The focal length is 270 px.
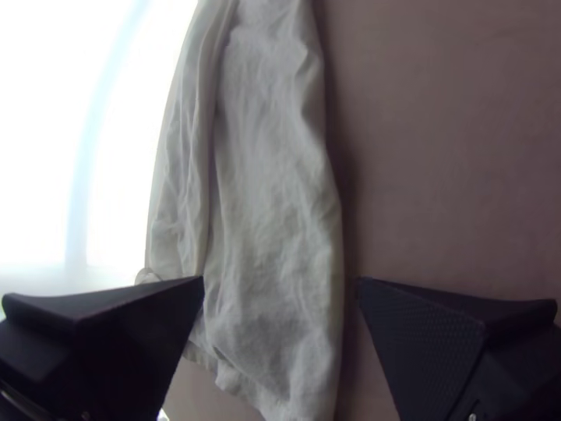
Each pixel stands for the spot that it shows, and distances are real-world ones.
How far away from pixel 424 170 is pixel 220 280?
0.572 ft

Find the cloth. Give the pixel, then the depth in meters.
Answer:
(278, 195), 0.172 meters

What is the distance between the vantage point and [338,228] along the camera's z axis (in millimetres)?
133

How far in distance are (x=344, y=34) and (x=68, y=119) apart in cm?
61.8

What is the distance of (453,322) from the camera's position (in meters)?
0.050

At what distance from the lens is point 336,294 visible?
12.8cm

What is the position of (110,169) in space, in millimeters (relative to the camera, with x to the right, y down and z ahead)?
(-386, -95, 519)

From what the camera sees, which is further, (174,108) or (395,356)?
(174,108)

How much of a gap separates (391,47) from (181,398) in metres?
0.417

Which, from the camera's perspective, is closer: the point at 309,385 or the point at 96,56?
the point at 309,385

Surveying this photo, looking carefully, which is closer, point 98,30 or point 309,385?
point 309,385

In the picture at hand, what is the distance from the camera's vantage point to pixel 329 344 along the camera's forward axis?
0.126 m

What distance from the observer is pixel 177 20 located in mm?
597

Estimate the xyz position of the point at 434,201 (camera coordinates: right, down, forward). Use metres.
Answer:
(0.063, -0.004, 0.097)

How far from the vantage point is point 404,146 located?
0.109 metres

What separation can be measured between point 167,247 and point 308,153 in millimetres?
254

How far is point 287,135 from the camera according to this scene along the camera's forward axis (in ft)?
0.563

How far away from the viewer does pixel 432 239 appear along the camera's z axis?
0.096 meters
